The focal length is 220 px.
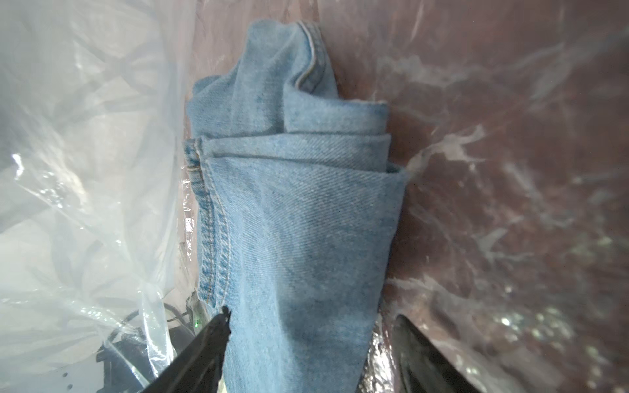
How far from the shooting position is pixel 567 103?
64mm

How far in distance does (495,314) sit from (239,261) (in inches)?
5.92

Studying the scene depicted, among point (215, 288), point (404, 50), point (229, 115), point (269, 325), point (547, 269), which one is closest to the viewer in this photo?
point (547, 269)

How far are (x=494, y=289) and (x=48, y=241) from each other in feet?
2.602

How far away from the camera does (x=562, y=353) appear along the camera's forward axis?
6.8 centimetres

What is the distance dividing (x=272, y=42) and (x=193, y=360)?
142 mm

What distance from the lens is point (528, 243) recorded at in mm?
73

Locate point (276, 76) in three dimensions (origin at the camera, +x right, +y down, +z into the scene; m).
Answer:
(-0.017, -0.061, 0.119)

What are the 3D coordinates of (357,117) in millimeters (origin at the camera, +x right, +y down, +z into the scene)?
(17, -26, 77)

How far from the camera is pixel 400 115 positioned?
0.343 feet

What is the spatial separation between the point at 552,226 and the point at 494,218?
1.4cm

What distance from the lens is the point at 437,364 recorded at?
0.063 metres

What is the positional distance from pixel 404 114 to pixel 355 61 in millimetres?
44

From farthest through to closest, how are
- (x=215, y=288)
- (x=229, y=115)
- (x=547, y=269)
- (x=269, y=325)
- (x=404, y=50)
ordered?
(x=215, y=288) > (x=229, y=115) > (x=269, y=325) > (x=404, y=50) > (x=547, y=269)

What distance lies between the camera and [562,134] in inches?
2.58

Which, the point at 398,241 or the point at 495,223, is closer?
the point at 495,223

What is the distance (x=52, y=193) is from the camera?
491mm

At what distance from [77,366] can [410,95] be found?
52.2 cm

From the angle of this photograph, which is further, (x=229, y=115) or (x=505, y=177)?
(x=229, y=115)

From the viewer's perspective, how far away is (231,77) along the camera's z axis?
16.1 cm

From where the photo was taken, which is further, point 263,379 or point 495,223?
point 263,379

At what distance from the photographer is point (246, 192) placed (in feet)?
0.439

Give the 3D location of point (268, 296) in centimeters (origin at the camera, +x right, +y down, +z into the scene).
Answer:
(-2.2, 5.2, 12.4)
